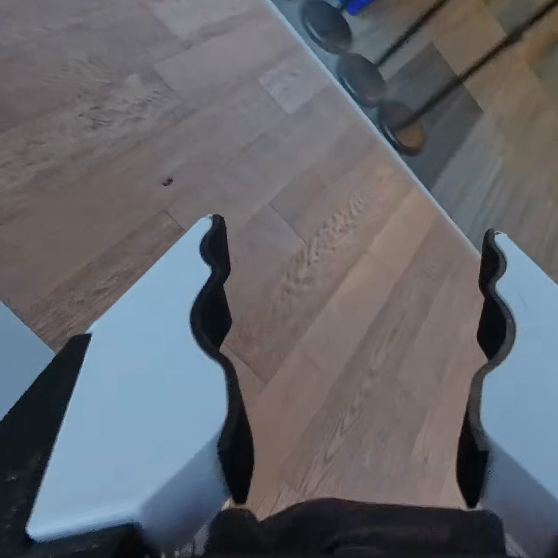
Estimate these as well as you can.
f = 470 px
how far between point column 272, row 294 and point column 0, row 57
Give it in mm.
roughly 853 mm
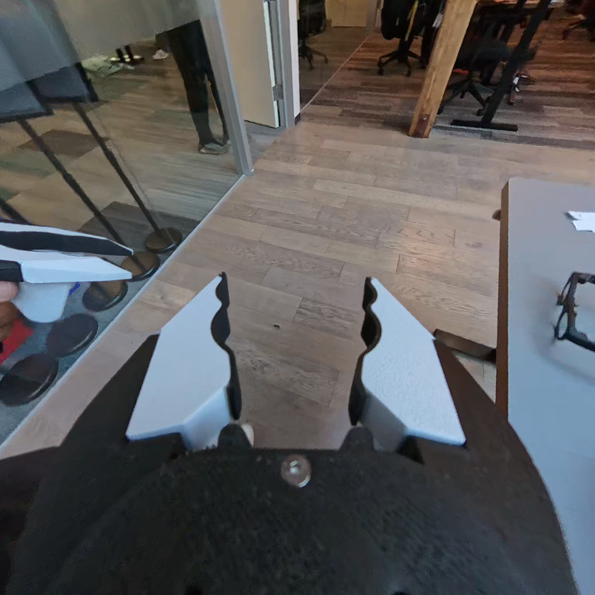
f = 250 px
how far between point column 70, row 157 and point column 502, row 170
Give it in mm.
roughly 4052 mm
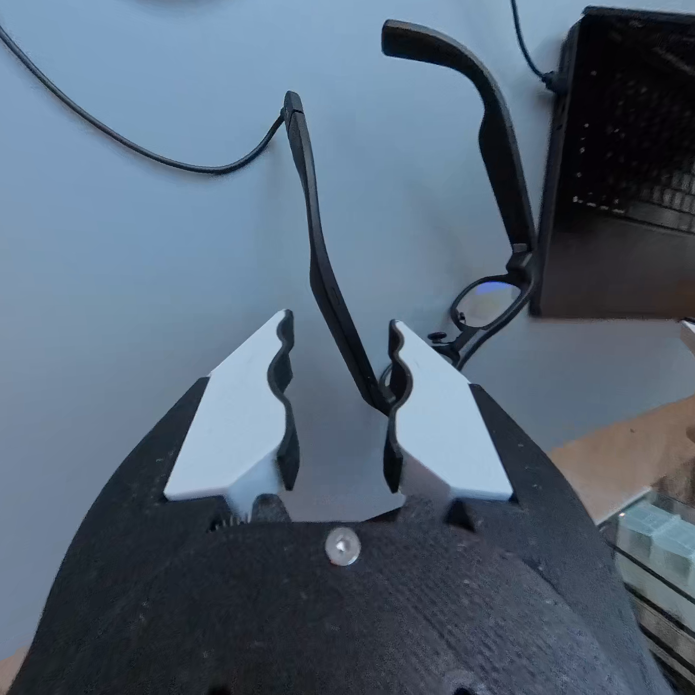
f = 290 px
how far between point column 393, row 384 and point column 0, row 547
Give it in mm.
roughly 220 mm
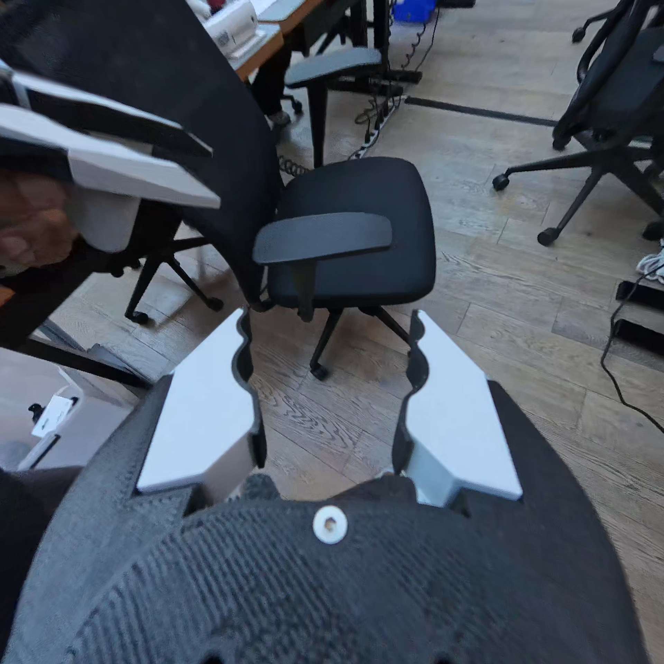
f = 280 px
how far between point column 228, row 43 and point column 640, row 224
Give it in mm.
roughly 1652 mm
